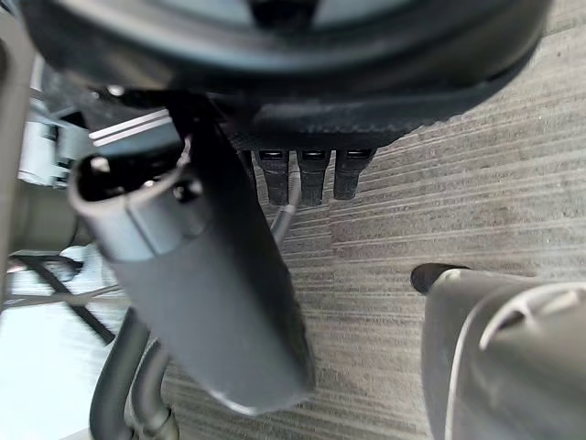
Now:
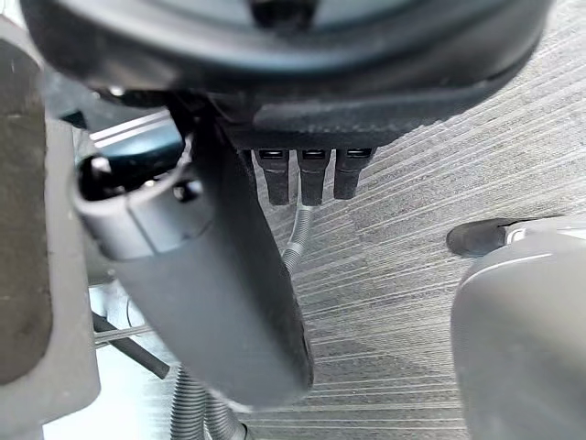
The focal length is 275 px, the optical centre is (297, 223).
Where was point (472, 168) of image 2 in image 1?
[453, 210]
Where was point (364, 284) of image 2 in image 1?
[326, 296]
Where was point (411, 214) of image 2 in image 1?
[386, 240]
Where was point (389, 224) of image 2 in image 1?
[363, 244]
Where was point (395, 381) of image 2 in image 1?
[332, 395]
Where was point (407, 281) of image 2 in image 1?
[366, 304]
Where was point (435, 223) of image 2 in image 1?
[405, 255]
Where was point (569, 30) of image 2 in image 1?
[584, 97]
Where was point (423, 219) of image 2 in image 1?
[395, 248]
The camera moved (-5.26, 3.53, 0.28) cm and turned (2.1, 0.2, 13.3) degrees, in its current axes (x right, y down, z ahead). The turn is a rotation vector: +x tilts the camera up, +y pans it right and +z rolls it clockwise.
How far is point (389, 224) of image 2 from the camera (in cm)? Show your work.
Same point in image 1: (363, 244)
Lens distortion: small
With the camera's turn undone = (363, 244) rotated by (-2.1, -0.2, -13.3) degrees = (366, 238)
Parallax in x = 366 - 389 = -23 px
Pixels from centre = 366 - 297 = 69 px
Depth = (focal length * move right - pixels from centre * move ahead) / parallax = (275 * (-5.26) - 69 * 0.28) / (-23) = (-1446.5 - 19.32) / (-23) = -1465.82 / (-23) = 63.7 cm
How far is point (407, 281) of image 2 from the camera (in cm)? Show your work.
Same point in image 1: (366, 304)
Lens distortion: small
With the camera's turn undone = (366, 304) rotated by (-2.1, -0.2, -13.3) degrees = (384, 297)
Parallax in x = 384 - 407 = -23 px
Pixels from centre = 384 - 297 = 87 px
Depth = (focal length * move right - pixels from centre * move ahead) / parallax = (275 * (-5.26) - 87 * 0.28) / (-23) = (-1446.5 - 24.36) / (-23) = -1470.86 / (-23) = 64.0 cm
